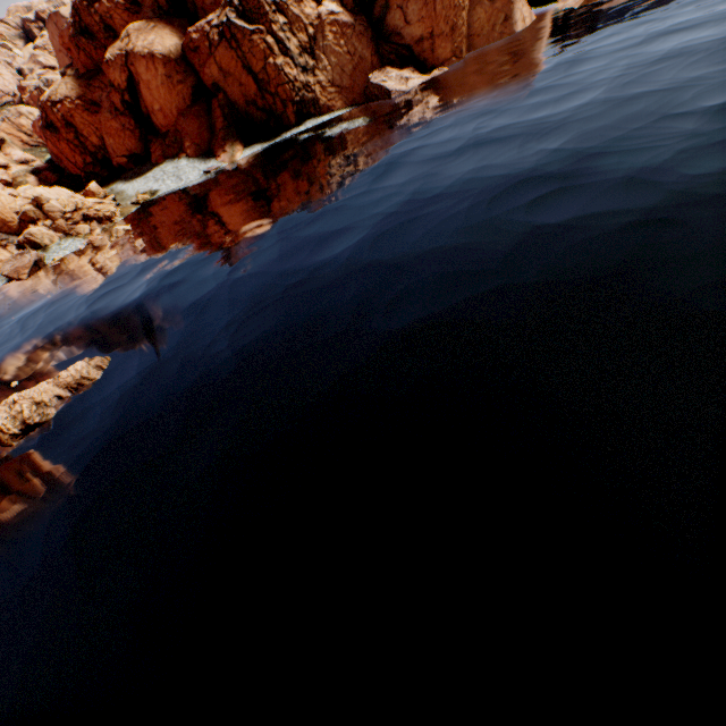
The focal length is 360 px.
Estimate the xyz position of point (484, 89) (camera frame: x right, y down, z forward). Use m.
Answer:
(11.46, -25.75, 34.12)

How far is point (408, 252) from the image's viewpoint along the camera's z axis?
1677 centimetres

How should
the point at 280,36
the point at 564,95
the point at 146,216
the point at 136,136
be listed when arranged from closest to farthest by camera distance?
the point at 564,95
the point at 146,216
the point at 280,36
the point at 136,136

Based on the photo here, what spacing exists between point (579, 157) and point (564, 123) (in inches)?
232

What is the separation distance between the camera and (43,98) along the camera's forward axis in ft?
200

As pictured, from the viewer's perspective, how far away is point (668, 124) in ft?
58.0

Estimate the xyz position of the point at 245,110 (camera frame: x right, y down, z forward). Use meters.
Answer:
(-16.69, -35.87, 51.59)

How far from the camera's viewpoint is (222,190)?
3878cm

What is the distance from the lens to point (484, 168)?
20.9m

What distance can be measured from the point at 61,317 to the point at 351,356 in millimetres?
24848

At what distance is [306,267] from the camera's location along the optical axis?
1905cm

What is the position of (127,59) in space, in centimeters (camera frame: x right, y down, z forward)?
(-3443, -4438, 5309)

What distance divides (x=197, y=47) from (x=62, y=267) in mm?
36473

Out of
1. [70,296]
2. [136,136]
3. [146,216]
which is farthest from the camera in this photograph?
[136,136]

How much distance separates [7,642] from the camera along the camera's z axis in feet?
30.0

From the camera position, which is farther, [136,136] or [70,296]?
[136,136]

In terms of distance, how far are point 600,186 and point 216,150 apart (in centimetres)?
5257

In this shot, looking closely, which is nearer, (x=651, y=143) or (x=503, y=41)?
(x=651, y=143)

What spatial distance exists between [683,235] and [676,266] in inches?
69.3

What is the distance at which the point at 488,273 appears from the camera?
13.7 metres

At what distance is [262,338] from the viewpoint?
608 inches

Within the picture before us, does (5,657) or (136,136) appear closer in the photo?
(5,657)

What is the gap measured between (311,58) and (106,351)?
50.3m
